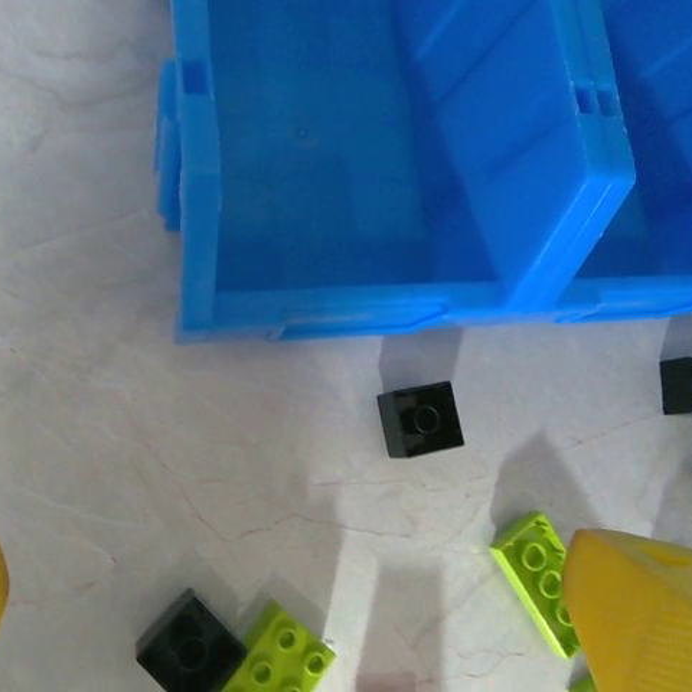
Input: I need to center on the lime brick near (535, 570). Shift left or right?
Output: The lime brick near (535, 570)? right.
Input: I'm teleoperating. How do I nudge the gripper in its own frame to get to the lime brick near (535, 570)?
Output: Move 0.126 m to the right, 0.147 m down and 0.132 m forward.
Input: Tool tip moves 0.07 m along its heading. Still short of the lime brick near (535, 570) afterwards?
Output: Yes
